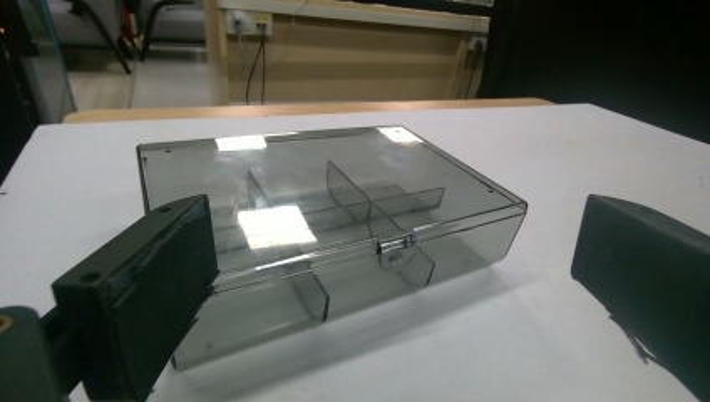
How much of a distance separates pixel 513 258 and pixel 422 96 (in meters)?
1.809

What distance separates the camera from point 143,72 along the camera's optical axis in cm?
274.8

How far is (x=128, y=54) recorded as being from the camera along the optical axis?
2.821 m

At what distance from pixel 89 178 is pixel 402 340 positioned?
0.780 ft

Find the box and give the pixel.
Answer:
[330, 226]

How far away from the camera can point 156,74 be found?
273.2 centimetres

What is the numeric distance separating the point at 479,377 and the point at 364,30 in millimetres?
1680

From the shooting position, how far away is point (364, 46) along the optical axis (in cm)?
165.2

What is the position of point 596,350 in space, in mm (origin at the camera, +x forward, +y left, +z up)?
(180, -121, -75)

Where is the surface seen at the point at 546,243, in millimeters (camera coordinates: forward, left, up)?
(257, -136, -30)

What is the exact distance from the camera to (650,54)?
3.082ft

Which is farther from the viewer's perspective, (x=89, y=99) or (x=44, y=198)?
(x=89, y=99)

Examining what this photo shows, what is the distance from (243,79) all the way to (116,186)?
1.363 meters

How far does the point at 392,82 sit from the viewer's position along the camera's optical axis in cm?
181.0

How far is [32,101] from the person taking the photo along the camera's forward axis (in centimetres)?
109.3

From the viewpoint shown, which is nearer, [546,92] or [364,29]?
[546,92]

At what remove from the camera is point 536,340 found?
181 mm

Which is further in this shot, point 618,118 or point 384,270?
point 618,118
